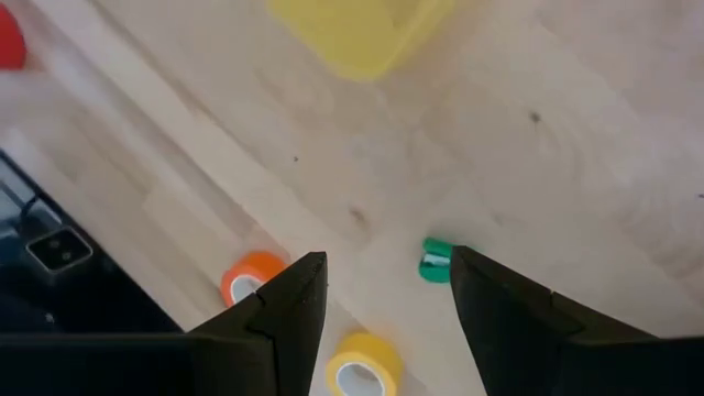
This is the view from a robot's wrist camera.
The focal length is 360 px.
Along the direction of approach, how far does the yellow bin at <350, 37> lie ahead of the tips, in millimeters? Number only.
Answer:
97
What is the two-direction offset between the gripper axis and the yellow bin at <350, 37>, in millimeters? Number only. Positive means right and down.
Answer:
-12, -69
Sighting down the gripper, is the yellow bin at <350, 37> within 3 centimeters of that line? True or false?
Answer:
False.
